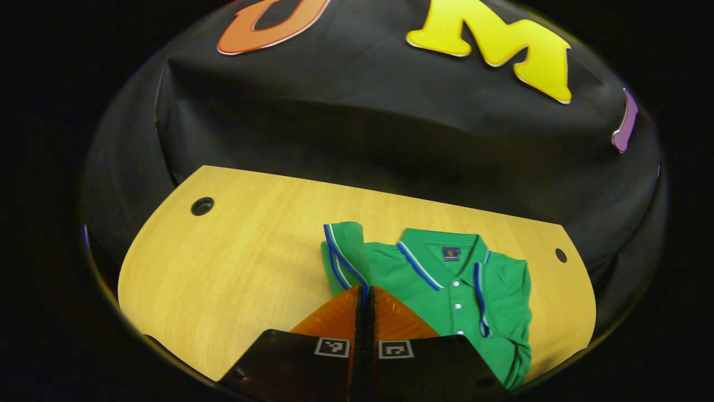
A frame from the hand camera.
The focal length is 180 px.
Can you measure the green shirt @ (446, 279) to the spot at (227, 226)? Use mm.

around 303 millimeters

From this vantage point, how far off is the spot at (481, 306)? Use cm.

around 15.1 centimeters

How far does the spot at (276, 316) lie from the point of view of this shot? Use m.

around 0.134 meters

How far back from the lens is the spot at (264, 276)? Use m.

around 0.166 meters

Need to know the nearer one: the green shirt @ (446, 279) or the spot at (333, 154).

the green shirt @ (446, 279)

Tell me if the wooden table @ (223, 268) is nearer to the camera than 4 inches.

no

